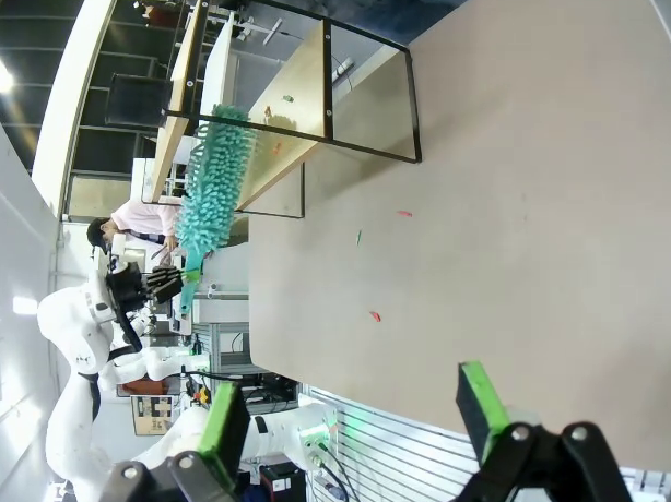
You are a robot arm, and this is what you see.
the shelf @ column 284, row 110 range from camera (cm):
60.4
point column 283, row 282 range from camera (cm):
98.7
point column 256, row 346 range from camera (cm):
115.8
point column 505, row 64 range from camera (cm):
42.4
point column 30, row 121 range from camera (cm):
410.7
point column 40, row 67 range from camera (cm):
410.7
